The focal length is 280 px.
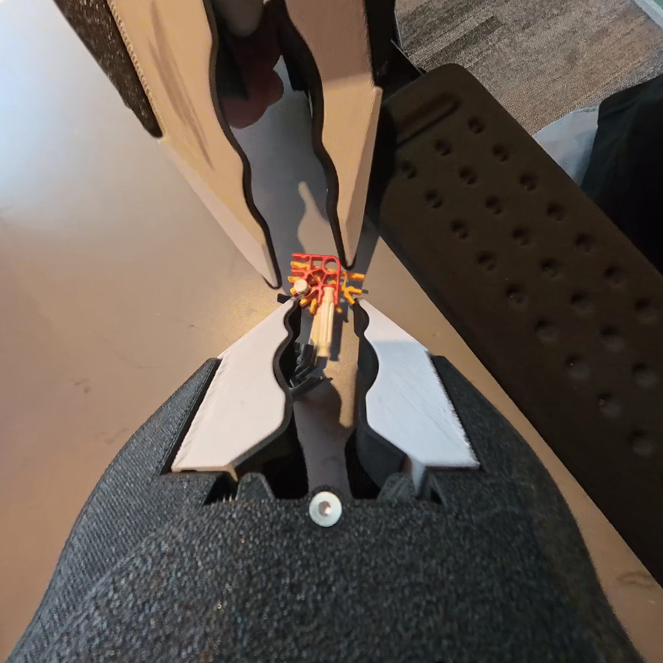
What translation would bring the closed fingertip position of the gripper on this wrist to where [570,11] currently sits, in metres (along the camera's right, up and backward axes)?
(0.873, 1.152, -0.864)

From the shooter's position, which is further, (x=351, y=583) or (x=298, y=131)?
(x=298, y=131)

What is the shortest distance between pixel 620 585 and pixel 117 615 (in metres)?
0.222

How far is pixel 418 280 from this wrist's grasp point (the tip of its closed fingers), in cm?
5.3

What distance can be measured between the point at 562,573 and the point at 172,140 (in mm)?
143

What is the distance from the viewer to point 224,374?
0.087 meters

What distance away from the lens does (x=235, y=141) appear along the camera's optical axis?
0.097 m

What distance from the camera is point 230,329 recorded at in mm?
162

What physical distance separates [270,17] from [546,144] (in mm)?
365

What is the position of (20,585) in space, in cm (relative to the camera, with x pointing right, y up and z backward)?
(-16.3, -13.4, -14.6)

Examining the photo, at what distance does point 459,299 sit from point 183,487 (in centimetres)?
14.0

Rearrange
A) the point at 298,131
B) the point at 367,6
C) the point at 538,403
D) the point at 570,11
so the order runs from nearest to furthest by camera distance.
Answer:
the point at 367,6 < the point at 538,403 < the point at 298,131 < the point at 570,11

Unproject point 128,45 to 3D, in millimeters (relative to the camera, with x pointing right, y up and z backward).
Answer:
(-57, 80, -78)

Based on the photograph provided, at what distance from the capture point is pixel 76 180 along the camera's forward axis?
17.5 centimetres

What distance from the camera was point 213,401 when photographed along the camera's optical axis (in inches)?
3.06

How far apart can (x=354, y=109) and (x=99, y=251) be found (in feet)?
0.554

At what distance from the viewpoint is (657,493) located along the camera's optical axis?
127mm

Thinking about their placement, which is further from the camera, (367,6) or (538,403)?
(538,403)

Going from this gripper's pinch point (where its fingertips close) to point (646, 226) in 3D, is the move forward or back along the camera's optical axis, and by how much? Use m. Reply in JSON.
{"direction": "forward", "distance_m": 0.037}

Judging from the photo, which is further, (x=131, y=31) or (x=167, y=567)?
(x=131, y=31)

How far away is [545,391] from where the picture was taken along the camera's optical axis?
13.7cm

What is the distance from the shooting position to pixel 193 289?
0.166 metres

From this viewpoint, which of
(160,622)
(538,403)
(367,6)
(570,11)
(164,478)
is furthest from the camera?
(570,11)

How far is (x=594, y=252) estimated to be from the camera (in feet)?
0.469

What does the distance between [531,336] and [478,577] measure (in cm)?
12.7

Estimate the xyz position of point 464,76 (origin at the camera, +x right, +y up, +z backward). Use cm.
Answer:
(7.7, 14.7, -16.0)

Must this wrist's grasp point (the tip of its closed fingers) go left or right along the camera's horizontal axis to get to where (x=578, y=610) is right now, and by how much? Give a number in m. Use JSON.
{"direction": "right", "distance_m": 0.038}
